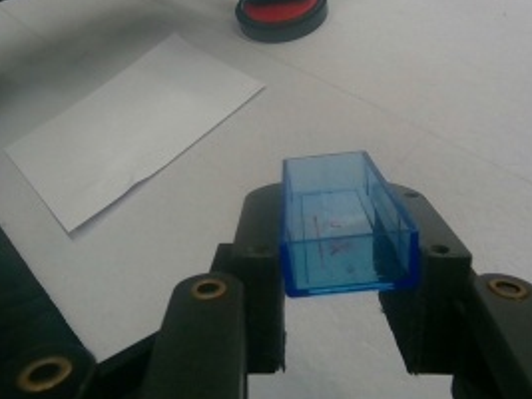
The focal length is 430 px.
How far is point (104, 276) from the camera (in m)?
0.219
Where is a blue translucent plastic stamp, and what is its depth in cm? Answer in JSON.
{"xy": [281, 6], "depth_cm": 31.4}
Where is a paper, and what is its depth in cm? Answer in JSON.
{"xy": [120, 134], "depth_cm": 27.9}
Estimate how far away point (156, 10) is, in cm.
36.4
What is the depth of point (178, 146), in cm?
26.4
